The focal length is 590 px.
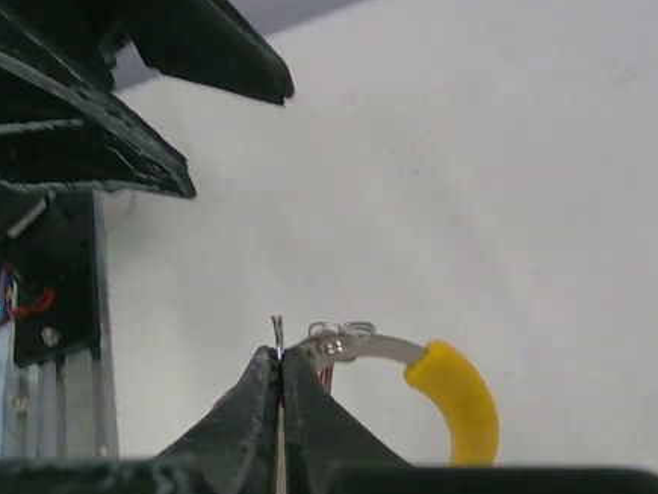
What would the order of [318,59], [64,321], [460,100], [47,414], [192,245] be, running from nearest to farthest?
[47,414], [64,321], [192,245], [460,100], [318,59]

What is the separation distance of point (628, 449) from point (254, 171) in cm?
36.3

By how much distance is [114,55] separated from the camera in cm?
22.8

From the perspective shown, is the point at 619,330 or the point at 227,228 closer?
the point at 619,330

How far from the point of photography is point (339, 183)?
1.659 ft

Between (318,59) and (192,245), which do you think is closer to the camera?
(192,245)

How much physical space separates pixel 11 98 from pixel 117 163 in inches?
1.59

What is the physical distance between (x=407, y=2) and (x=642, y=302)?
43.9 cm

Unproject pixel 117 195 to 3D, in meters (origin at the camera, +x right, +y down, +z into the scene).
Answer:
(-0.203, -0.049, 0.555)

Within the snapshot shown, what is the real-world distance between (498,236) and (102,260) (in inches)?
12.84

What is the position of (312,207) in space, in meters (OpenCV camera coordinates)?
(-0.015, -0.032, 0.493)

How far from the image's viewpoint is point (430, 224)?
17.97 inches

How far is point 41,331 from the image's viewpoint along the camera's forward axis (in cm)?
45.0

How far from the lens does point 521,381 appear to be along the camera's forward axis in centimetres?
36.0

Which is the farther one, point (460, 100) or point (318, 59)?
point (318, 59)

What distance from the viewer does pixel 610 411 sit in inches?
13.29

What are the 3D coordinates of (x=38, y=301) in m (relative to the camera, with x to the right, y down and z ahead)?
(-0.239, 0.044, 0.466)

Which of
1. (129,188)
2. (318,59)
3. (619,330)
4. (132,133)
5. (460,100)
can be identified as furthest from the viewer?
(318,59)

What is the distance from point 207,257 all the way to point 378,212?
14.3cm

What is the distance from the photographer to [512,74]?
55.6cm

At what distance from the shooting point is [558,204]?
0.445 metres

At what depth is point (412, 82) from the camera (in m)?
0.579

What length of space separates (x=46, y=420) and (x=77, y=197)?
22.6 cm
